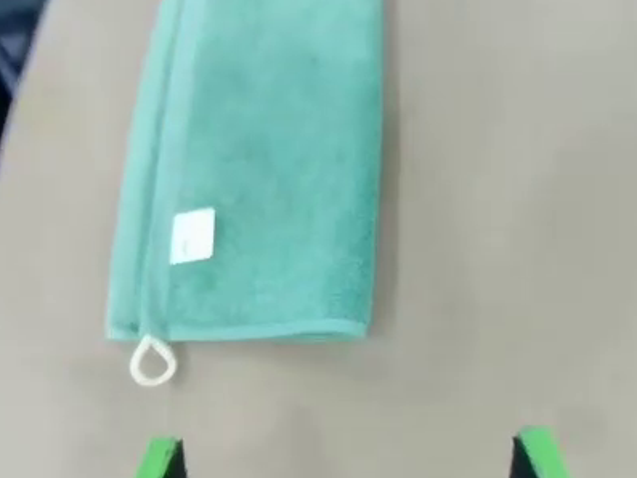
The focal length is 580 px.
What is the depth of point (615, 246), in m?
0.348
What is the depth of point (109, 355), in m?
0.365
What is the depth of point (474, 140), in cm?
37.2
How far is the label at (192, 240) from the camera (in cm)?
39.0
